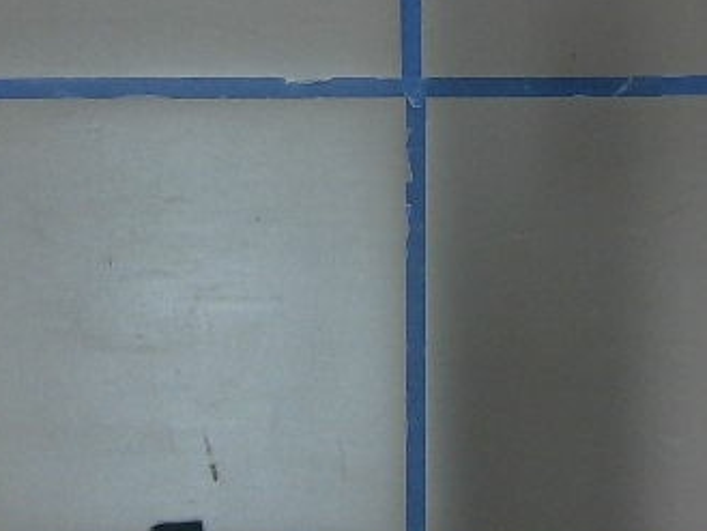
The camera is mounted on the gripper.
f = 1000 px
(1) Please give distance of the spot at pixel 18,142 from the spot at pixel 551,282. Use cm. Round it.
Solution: Around 27cm, point to point.
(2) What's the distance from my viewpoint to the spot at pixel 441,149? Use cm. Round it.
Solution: Its depth is about 48cm.
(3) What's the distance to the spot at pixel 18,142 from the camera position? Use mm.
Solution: It's about 493mm away.
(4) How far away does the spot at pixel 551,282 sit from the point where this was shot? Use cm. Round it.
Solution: The depth is 49cm.
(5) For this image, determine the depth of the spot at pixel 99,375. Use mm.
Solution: About 512mm.
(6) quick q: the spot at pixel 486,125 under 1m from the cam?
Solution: yes
